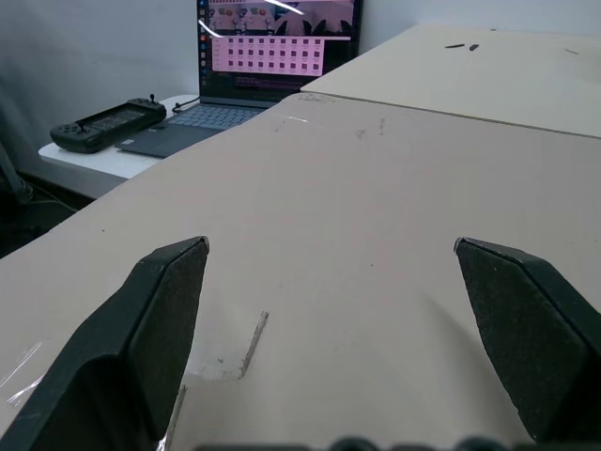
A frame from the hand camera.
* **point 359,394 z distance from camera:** 4.4 in
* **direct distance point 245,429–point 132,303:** 2.4 in
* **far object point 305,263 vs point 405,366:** Point 305,263
